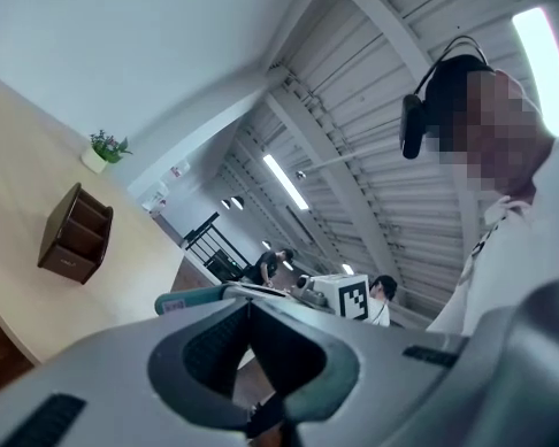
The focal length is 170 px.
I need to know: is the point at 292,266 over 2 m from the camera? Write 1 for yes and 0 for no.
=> 1
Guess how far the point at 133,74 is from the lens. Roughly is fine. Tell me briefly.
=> Roughly 0.5 m.
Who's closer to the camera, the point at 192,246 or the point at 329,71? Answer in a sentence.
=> The closer one is the point at 329,71.
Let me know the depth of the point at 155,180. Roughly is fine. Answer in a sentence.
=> That's 1.4 m.
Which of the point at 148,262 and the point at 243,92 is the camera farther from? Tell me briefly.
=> Looks like the point at 243,92.
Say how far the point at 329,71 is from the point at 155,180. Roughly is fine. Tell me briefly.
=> 2.1 m or so.
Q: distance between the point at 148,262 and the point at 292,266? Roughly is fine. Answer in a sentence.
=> I get 3.7 m.
